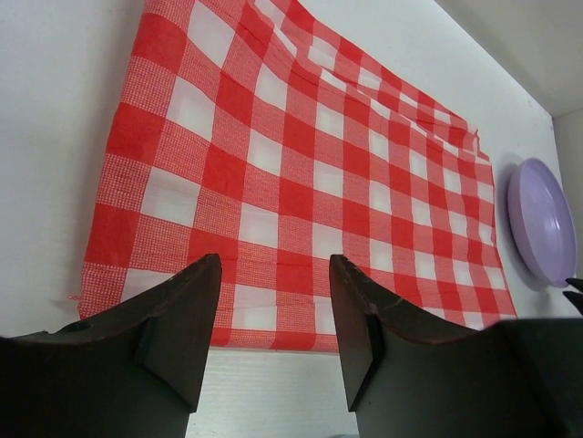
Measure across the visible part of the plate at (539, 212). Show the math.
True size: about 19.3 cm
Opposite edges: (526, 160), (557, 286)
Apparent size = sqrt((557 - 526)^2 + (286 - 160)^2) = 130 px
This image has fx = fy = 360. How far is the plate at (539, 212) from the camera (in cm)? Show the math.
Depth = focal length * true size / apparent size = 360 * 19.3 / 130 = 53.4 cm
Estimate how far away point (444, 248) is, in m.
0.38
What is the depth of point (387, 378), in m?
0.07
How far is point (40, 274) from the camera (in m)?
0.18
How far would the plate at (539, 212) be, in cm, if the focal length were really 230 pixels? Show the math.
Depth = focal length * true size / apparent size = 230 * 19.3 / 130 = 34.1 cm
